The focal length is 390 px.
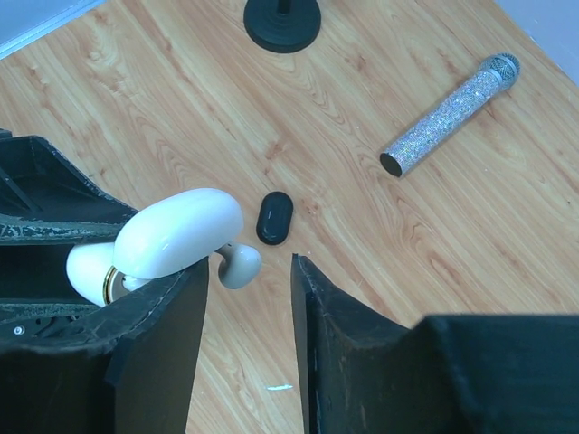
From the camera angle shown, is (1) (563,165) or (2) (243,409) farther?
(1) (563,165)

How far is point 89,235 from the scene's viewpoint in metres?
0.121

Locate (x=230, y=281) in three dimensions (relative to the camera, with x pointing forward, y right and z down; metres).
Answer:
(0.142, -0.022, 0.024)

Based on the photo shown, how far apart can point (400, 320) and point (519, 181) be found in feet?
0.836

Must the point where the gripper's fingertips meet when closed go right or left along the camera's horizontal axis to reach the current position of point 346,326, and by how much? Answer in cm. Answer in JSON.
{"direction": "right", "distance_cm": 2.7}

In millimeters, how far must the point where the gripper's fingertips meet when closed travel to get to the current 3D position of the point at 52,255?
83

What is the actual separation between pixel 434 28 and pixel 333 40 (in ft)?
0.507

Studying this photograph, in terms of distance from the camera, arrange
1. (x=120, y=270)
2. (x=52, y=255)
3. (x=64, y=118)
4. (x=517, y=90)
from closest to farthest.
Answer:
1. (x=120, y=270)
2. (x=52, y=255)
3. (x=64, y=118)
4. (x=517, y=90)

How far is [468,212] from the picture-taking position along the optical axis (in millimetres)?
523

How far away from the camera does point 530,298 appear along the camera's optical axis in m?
0.507

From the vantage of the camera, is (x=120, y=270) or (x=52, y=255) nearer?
(x=120, y=270)

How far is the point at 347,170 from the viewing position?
1.690ft

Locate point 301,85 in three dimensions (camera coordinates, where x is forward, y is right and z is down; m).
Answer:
(0.535, 0.016, -0.181)

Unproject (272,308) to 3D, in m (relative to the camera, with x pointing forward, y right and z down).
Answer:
(0.464, -0.021, 0.109)

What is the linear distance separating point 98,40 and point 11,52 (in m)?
0.127

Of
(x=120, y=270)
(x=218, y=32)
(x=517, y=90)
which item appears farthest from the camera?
(x=517, y=90)

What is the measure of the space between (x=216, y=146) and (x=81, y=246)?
0.391 m

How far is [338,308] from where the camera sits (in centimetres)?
8.9

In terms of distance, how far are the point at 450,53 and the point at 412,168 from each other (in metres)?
0.192

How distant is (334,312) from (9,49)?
642mm

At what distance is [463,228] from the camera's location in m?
0.517

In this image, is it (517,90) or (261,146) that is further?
(517,90)

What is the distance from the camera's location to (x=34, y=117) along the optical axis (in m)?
0.478

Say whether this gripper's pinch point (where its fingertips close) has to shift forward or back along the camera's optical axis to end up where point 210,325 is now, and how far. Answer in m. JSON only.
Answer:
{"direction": "forward", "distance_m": 0.302}

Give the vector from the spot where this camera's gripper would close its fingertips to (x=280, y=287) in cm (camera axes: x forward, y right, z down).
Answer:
(32.3, 0.5, 6.8)

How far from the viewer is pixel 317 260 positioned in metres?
0.484

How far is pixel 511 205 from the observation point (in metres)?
0.533
